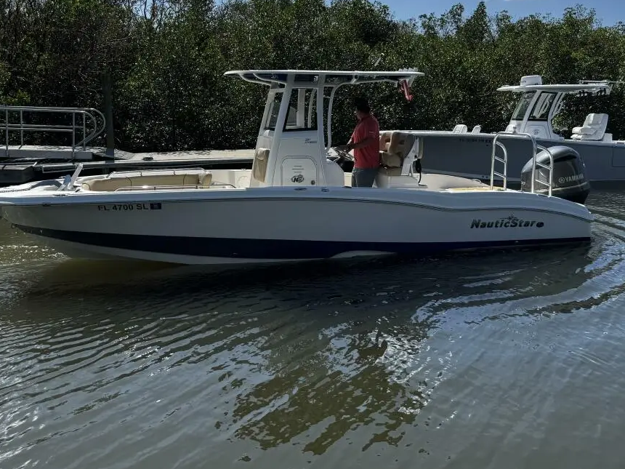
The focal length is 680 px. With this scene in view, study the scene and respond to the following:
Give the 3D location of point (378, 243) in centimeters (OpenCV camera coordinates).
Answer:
(80, 10, 827)

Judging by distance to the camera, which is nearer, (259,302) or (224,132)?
(259,302)

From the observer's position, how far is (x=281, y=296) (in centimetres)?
714

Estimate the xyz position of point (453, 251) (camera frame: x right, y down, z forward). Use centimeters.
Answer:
(182, 21, 882)

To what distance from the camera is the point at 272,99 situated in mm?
8565

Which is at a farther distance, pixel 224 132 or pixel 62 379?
pixel 224 132

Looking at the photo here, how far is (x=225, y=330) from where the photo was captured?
617 centimetres

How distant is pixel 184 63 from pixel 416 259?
13.4m

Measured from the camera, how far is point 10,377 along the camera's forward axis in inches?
201

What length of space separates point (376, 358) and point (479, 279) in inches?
106

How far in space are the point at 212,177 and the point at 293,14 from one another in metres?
12.8

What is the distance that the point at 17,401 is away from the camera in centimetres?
474

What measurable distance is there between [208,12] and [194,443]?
28.5m

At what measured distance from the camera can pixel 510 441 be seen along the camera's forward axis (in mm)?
4426

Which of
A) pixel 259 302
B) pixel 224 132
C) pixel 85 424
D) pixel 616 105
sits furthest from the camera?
pixel 616 105

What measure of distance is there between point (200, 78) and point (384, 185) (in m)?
12.5

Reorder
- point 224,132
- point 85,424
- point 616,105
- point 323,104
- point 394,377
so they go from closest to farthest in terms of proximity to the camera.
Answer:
point 85,424
point 394,377
point 323,104
point 224,132
point 616,105

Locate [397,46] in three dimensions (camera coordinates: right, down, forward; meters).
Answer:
(3.00, -6.59, 23.33)

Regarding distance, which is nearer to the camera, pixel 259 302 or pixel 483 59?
pixel 259 302

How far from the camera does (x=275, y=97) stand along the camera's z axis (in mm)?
8564

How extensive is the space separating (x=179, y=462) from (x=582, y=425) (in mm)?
2617

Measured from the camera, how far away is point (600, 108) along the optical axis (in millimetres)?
25389

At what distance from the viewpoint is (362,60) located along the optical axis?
71.3 ft
